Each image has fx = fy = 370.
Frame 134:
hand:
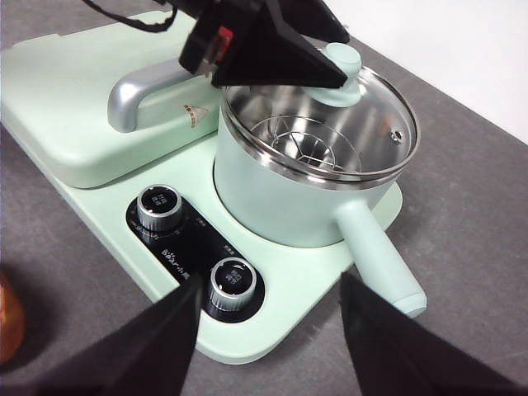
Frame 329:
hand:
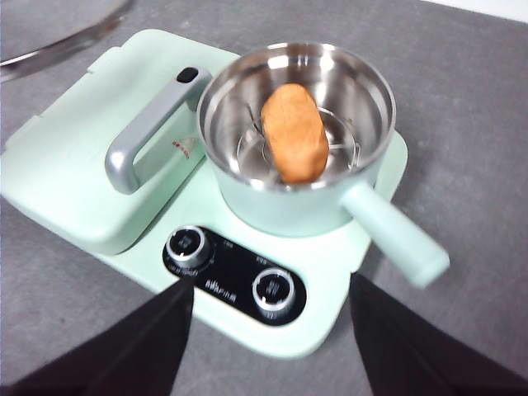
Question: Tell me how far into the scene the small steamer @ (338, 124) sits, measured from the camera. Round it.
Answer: 34 cm

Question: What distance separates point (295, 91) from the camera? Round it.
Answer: 31 cm

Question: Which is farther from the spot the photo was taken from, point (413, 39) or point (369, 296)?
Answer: point (413, 39)

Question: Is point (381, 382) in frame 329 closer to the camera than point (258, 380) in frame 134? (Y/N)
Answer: Y

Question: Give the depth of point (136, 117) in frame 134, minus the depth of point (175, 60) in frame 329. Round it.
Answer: -12 cm

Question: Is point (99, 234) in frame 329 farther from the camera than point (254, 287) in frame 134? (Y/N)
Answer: Y

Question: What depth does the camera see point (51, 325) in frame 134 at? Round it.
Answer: 29 cm

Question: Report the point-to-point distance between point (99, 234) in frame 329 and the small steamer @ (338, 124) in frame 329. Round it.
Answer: 23 cm

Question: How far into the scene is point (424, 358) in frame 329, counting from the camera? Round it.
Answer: 7 cm

